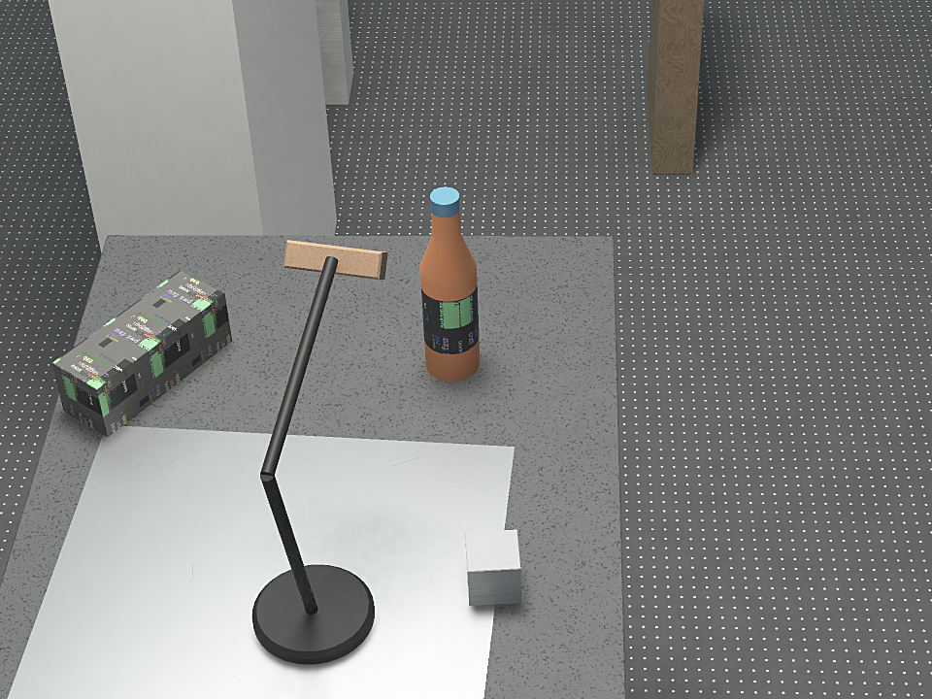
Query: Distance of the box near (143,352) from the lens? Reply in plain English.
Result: The camera is 6 feet from the box near (143,352).
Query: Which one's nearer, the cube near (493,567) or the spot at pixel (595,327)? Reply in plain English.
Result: The cube near (493,567).
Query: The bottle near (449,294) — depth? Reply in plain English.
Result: I'd estimate 6 feet.
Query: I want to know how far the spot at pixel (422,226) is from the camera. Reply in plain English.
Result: Roughly 12 feet from the viewpoint.
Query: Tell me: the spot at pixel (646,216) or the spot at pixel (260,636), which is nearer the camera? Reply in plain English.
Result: The spot at pixel (260,636) is in front.
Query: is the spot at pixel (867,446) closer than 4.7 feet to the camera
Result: no
